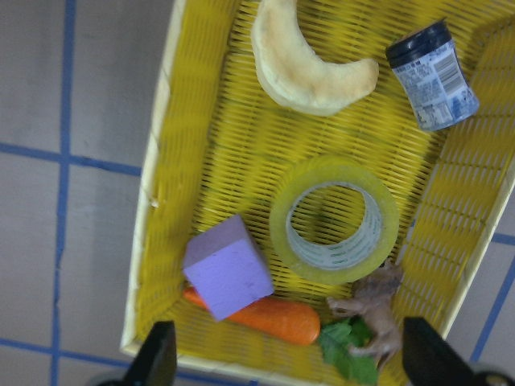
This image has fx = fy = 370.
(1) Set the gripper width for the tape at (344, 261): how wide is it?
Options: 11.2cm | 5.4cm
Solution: 11.2cm
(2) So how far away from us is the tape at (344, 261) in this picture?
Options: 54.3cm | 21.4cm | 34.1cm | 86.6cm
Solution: 34.1cm
